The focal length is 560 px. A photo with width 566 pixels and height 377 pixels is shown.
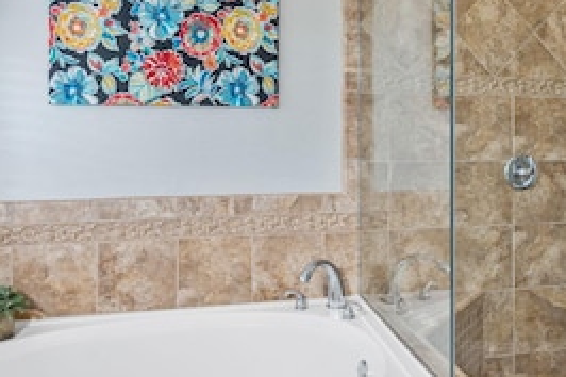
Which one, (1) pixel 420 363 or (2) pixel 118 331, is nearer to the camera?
(1) pixel 420 363

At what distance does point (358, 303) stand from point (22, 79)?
159cm

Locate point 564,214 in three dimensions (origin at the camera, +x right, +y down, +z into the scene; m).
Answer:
(1.14, 0.10, 2.16)

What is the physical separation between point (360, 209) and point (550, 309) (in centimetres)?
87

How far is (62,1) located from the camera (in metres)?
2.16

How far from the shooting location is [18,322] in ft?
7.35

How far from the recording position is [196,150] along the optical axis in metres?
2.32

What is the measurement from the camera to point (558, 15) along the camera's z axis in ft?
7.07

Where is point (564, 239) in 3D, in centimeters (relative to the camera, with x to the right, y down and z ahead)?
(115, 20, 219)

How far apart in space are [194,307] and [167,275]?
0.17 metres

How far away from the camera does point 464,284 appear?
1930mm

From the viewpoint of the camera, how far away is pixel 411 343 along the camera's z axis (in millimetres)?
1916

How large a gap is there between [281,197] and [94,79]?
88 cm

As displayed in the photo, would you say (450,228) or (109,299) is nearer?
(450,228)

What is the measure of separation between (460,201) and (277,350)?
920 millimetres

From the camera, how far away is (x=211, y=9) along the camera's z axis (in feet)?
7.31

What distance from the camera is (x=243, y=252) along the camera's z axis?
2.36 meters

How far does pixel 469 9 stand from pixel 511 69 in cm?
33

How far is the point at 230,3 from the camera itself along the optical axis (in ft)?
7.35

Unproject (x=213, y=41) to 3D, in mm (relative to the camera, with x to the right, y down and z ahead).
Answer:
(-269, -605, 2245)
